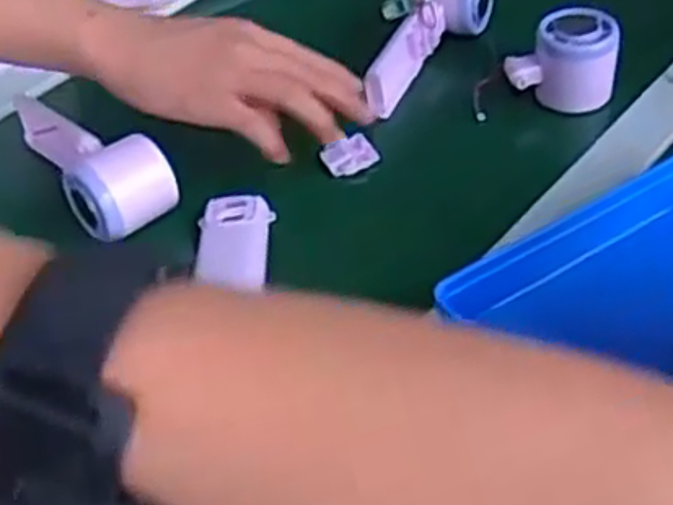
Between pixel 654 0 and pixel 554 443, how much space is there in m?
0.913

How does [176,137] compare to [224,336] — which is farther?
[176,137]

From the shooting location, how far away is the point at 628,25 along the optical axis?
1041 mm

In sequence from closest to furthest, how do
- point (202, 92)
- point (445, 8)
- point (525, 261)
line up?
point (525, 261), point (202, 92), point (445, 8)

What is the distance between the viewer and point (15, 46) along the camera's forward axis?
0.656m

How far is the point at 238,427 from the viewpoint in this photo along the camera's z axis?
0.204 meters

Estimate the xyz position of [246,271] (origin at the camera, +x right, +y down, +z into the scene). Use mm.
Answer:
(-55, 11, 611)

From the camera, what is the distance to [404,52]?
76.1cm

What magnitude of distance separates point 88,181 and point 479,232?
0.290 meters

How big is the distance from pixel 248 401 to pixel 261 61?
0.482 m

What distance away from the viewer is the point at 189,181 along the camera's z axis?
674mm

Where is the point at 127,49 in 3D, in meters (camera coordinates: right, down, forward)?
(-0.135, -0.131, 0.651)

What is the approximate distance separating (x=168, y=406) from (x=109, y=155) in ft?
1.526

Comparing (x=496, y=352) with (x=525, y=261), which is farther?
(x=525, y=261)

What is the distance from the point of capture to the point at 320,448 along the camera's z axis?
0.203 metres

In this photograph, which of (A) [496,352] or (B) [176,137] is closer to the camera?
(A) [496,352]

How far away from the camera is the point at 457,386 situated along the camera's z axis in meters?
0.198

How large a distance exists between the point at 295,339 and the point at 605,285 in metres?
0.475

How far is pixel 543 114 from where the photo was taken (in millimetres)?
735

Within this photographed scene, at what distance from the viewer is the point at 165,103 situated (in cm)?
64.4

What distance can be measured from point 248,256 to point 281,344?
41.8 centimetres

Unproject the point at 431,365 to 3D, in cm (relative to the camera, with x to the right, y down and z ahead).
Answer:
(1.9, 2.3, 20.1)

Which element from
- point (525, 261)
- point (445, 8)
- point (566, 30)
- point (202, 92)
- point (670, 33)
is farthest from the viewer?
point (670, 33)
